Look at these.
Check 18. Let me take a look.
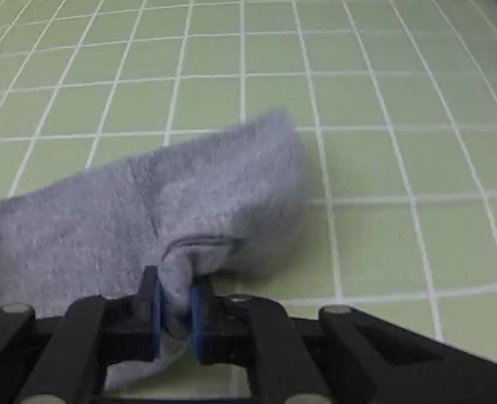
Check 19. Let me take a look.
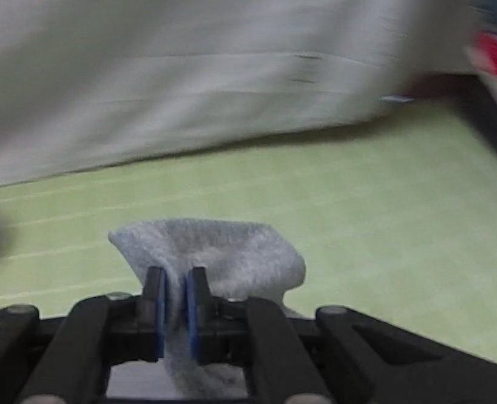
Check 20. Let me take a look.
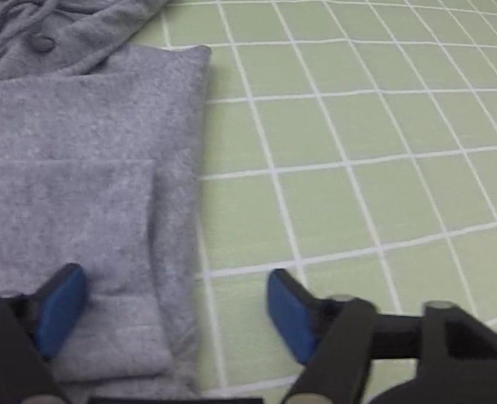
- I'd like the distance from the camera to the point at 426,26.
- Around 29.5 centimetres
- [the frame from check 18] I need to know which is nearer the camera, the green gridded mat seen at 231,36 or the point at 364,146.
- The point at 364,146
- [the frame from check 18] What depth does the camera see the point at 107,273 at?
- Around 15.3 centimetres
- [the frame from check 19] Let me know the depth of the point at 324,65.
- Around 43.2 centimetres
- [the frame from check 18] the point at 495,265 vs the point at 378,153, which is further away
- The point at 378,153
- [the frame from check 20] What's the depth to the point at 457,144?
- Around 23.3 centimetres
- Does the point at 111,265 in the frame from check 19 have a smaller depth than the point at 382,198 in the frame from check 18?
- No
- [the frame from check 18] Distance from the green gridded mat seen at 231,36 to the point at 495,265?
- Around 20.5 centimetres
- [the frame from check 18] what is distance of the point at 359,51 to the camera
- Around 26.1 centimetres
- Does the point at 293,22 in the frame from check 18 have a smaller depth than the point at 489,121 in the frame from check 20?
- No
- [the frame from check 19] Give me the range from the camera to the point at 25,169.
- Around 43.8 centimetres
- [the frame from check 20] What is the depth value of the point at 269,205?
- Around 19.6 centimetres
